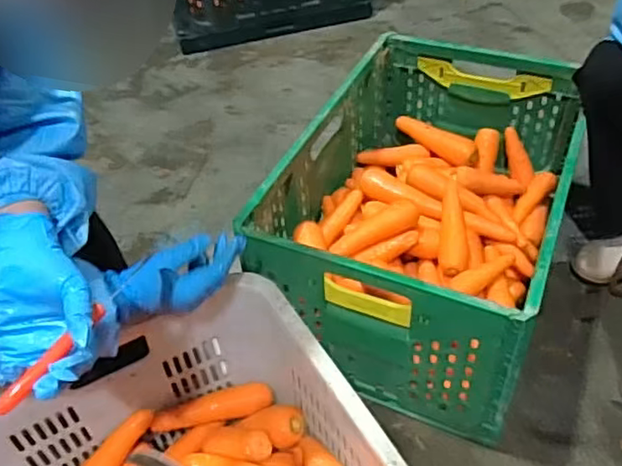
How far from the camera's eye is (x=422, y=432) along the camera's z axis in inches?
35.75

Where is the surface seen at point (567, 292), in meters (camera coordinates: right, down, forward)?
(0.458, 0.106, 1.106)

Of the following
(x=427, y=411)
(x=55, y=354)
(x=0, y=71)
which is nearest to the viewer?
(x=55, y=354)

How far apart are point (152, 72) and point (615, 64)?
127.1 centimetres

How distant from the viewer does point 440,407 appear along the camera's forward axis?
34.36 inches

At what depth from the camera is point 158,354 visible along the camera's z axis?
76.6 cm

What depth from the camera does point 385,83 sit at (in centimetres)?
123.4

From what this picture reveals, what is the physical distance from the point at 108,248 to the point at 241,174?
59.9 centimetres

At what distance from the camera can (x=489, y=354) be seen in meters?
0.755

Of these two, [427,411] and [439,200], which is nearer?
[427,411]

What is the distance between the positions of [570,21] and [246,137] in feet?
3.355

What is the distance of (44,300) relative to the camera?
50.5 cm

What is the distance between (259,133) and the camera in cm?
147.6

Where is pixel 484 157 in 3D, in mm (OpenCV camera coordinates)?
(343, -148, 1217)

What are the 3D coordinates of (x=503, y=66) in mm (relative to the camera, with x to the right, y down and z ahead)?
(354, -306, 1133)

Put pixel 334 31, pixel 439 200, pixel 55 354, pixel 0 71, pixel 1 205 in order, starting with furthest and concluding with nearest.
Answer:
1. pixel 334 31
2. pixel 439 200
3. pixel 0 71
4. pixel 1 205
5. pixel 55 354

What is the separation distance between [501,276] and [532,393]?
18.7cm

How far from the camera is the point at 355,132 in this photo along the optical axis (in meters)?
1.167

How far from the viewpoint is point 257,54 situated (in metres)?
1.796

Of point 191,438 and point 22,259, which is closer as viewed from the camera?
point 22,259

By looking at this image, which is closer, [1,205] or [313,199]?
[1,205]

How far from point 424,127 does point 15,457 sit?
90.2 cm

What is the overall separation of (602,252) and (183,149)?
92.7 cm
